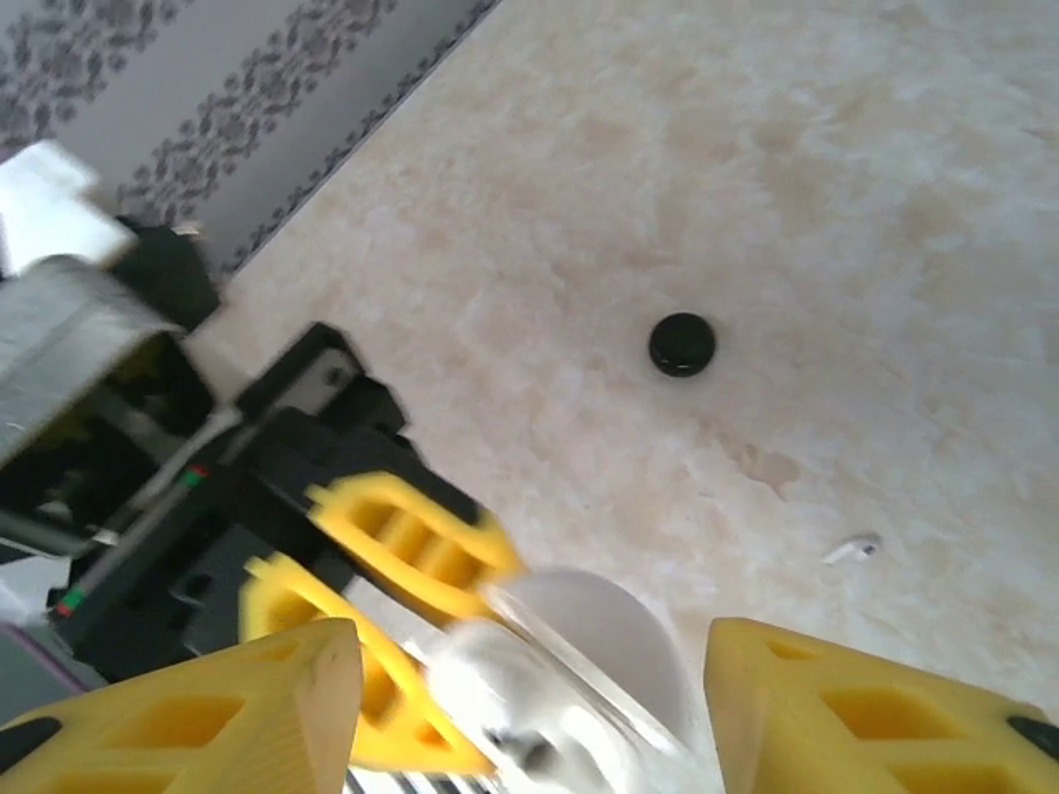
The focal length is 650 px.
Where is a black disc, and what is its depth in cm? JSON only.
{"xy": [682, 344], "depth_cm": 46.7}
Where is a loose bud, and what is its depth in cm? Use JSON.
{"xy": [852, 548], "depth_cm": 40.4}
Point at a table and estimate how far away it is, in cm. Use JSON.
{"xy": [828, 133], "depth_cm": 51.1}
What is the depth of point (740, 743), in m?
0.079
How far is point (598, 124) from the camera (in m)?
0.585
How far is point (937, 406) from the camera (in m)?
0.418
